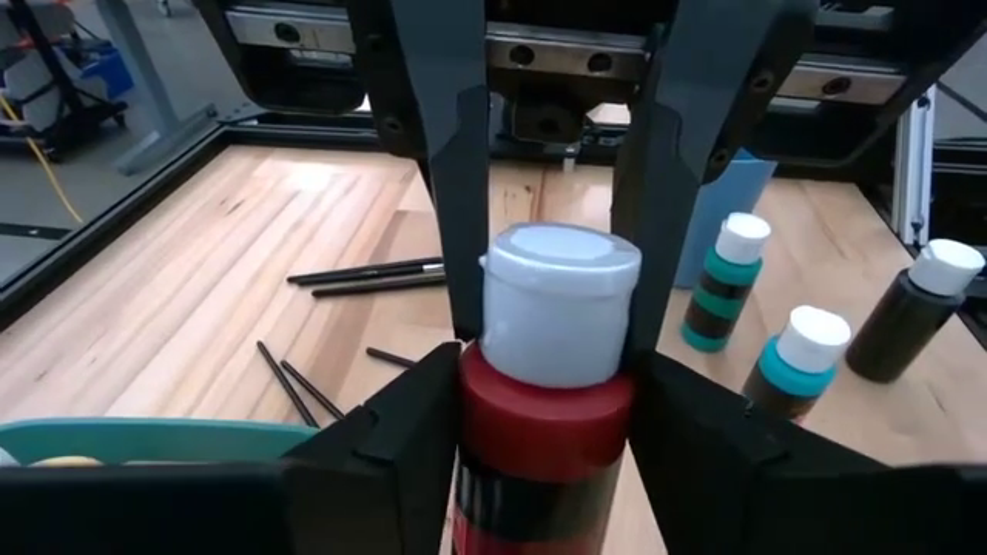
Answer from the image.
> Can you estimate how wide the small blue bottle @ (731, 267) actually is? Use a full sentence.
The small blue bottle @ (731, 267) has a width of 31 mm.
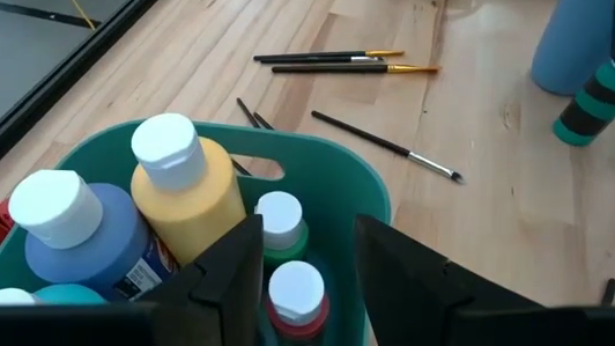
> Can you estimate how wide the white cap @ (56, 206) actually is? Use a full sentence.
The white cap @ (56, 206) has a width of 33 mm.
